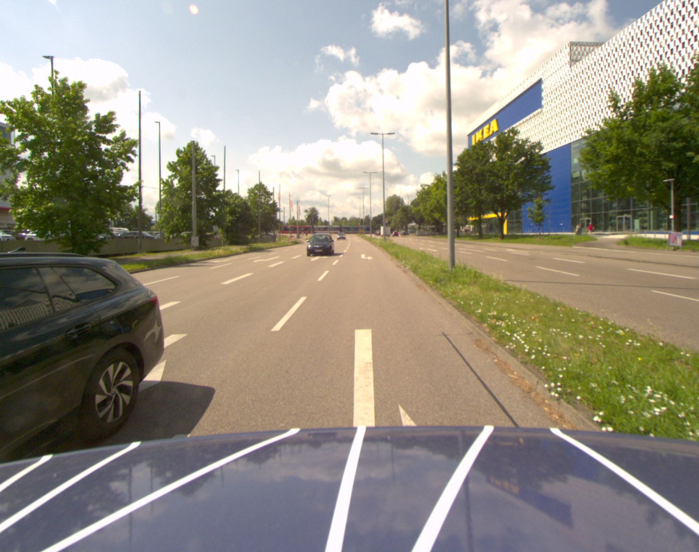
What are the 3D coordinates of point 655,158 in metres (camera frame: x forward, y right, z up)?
(25.67, 22.07, 8.48)

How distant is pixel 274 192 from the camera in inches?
2500

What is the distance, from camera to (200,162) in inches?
1375

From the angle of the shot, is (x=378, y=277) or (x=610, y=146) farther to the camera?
(x=610, y=146)

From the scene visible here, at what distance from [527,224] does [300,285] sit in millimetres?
75306

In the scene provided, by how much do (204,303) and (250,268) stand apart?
9.26 meters

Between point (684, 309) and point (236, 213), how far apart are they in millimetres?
47057

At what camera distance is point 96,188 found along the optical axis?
20163mm

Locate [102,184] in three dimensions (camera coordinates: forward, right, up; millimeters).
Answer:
(19658, -12814, 4807)

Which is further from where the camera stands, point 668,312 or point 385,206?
point 385,206

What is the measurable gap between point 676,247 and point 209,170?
37.0 metres

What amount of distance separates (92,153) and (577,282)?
23.7m

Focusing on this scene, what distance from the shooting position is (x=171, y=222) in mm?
37091

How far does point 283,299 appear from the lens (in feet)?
31.6

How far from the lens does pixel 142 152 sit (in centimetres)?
2566

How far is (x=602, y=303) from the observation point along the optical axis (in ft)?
26.3

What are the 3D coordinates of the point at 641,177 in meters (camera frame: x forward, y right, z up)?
(26.49, 21.54, 7.29)

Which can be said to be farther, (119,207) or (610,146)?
(610,146)

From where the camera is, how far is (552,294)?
360 inches

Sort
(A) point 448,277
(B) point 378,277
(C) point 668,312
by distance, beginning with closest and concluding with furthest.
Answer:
1. (C) point 668,312
2. (A) point 448,277
3. (B) point 378,277

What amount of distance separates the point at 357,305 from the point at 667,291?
849 cm

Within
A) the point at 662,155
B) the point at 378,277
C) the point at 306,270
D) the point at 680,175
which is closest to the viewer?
the point at 378,277

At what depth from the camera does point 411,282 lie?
38.5 ft
